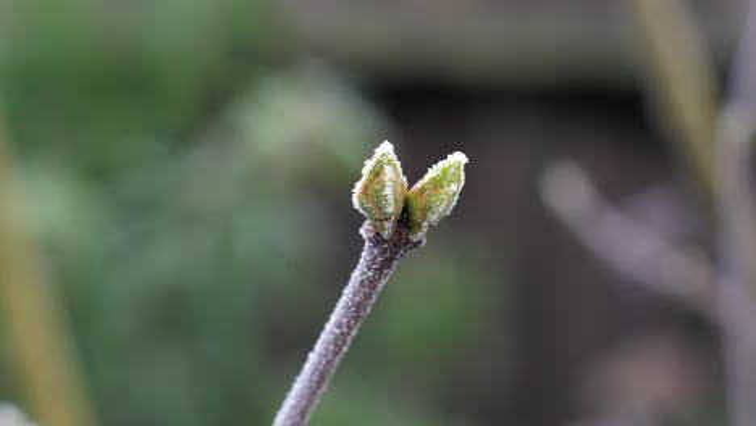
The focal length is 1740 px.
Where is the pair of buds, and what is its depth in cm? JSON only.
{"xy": [396, 196], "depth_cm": 18.6}
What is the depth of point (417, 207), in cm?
18.7
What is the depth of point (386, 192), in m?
0.185
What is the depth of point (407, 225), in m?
0.187
